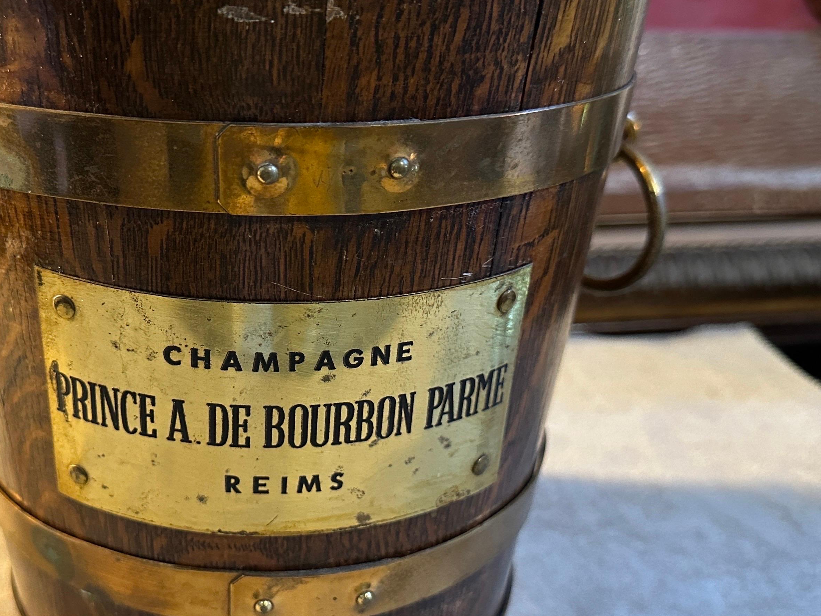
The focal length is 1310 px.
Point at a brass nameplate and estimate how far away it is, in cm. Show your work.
Location: (276, 405)
Edge pixels: (49, 405), (508, 396)
Apparent span = √((508 - 49)² + (405 - 396)²) = 459 px
Real span ≈ 12.5 cm
Depth = focal length · real span / apparent span = 1310 · 12.5 / 459 = 35.7 cm
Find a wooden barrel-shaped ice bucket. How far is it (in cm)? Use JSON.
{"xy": [253, 268], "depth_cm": 33.3}
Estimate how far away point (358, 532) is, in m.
0.381
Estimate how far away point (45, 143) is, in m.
0.328
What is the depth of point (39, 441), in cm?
38.3
